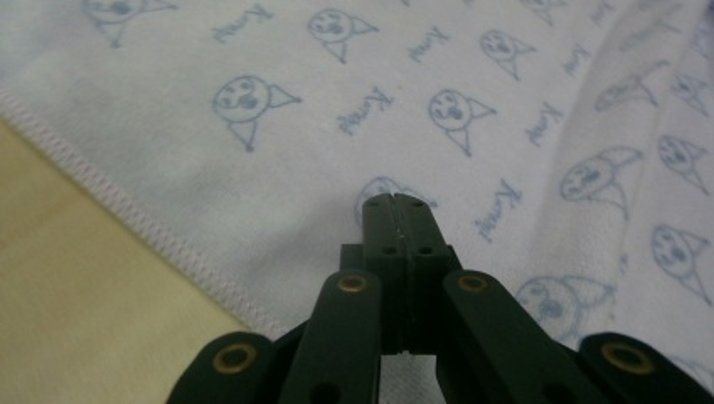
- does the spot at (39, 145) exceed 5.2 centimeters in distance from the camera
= yes
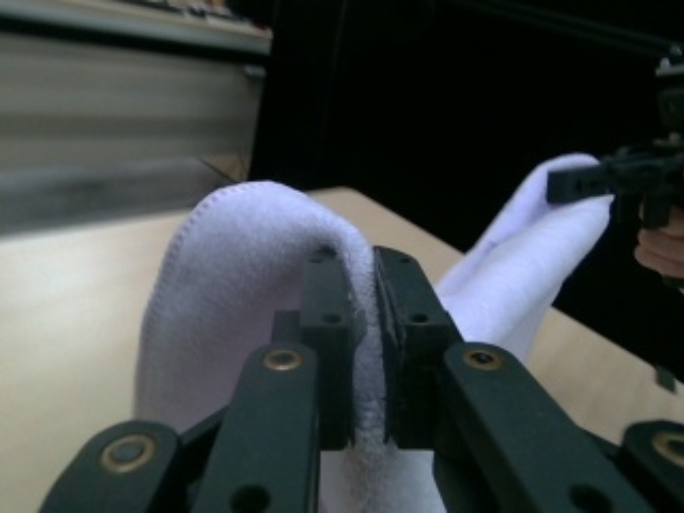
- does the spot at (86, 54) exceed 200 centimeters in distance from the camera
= no
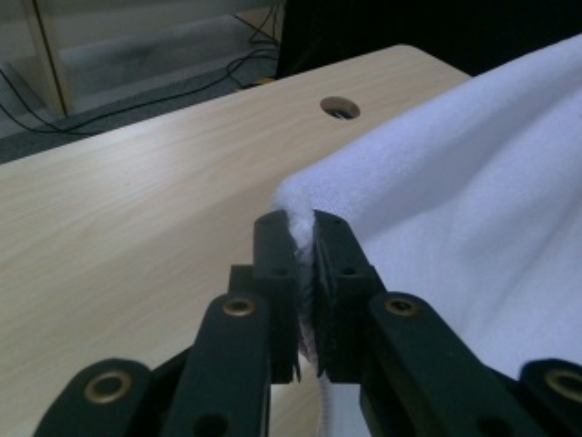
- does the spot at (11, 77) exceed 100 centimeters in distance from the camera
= yes
